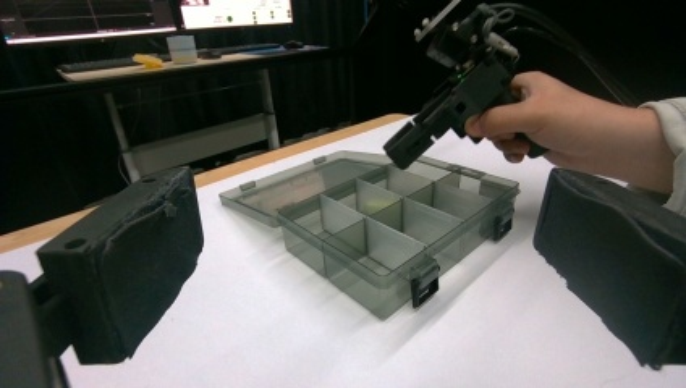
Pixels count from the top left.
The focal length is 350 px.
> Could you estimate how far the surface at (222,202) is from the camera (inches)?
16.4
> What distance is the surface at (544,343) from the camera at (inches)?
8.7
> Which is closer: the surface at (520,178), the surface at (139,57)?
surface at (520,178)
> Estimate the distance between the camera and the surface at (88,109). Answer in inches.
59.4
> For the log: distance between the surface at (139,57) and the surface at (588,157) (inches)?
54.4
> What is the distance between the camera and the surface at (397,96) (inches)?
53.1
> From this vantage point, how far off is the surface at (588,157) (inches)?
11.5
